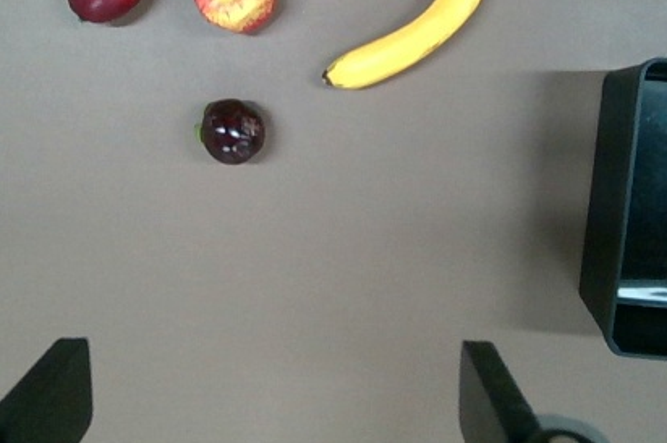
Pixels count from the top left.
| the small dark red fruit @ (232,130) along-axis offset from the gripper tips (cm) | 41 |
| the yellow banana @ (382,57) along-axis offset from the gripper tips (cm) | 41 |
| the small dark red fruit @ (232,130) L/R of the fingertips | left |
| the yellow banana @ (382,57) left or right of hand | right |
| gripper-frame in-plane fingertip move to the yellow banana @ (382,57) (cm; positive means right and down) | [7, -10] |
